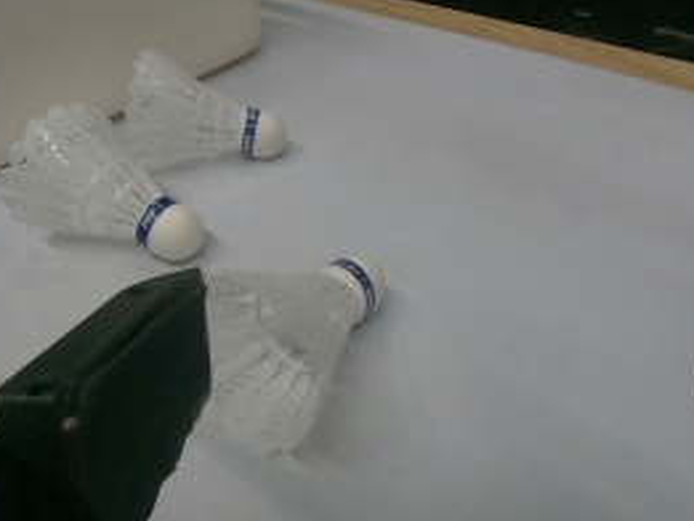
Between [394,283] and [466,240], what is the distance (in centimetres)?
4.4

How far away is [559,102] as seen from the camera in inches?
14.27

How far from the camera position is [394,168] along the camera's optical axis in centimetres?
31.8

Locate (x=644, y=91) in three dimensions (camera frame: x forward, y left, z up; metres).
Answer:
(0.368, -0.198, 0.112)

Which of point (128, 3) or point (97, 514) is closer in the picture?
point (97, 514)

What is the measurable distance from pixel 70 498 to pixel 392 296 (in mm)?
190

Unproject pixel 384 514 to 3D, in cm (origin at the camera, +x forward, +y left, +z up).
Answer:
(17.8, -1.2, -7.9)

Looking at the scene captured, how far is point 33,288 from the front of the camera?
10.50 inches

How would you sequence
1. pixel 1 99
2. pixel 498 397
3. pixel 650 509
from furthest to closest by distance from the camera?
1. pixel 1 99
2. pixel 498 397
3. pixel 650 509

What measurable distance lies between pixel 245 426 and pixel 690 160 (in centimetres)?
27.3

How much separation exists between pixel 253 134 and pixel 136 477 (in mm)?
263

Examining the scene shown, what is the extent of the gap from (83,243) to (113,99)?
11.5cm

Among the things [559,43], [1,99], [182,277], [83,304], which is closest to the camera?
[182,277]

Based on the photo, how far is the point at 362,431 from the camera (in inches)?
7.86

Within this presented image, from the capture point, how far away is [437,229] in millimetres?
277

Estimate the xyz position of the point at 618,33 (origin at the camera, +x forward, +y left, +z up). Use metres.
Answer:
(1.797, -0.876, 0.735)

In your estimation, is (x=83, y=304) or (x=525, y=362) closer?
(x=525, y=362)

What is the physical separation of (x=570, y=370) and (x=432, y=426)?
0.191 ft

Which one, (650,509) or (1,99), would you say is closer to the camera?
(650,509)

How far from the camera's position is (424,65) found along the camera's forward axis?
41.6cm

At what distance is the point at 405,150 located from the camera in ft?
1.09

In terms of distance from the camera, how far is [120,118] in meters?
0.37

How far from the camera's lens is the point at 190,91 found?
1.009 feet
